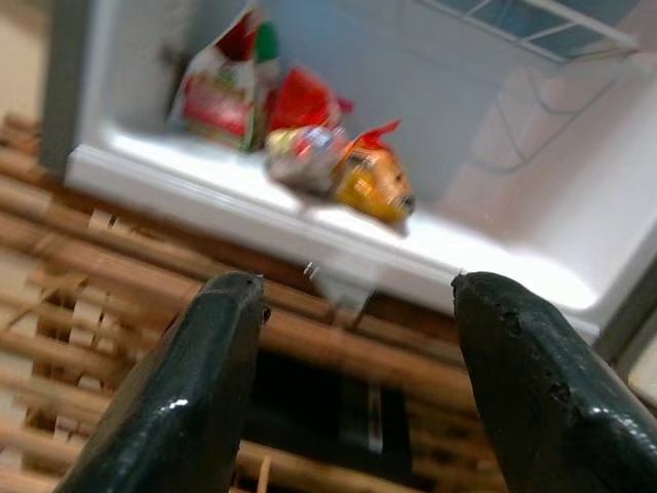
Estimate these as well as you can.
(1) What's the z-distance of the surface at (503, 255) from the camera (cm)? No need to be exact.
Solution: 35 cm.
(2) What's the z-distance of the surface at (68, 212) from the camera (cm)? No need to be exact.
Solution: 24 cm.
(3) What's the z-distance of the surface at (148, 116) from the camera (cm)? No need to be exact.
Solution: 29 cm.
(4) What's the z-distance of the surface at (646, 292) from the camera (cm)? No need to be exact.
Solution: 27 cm.
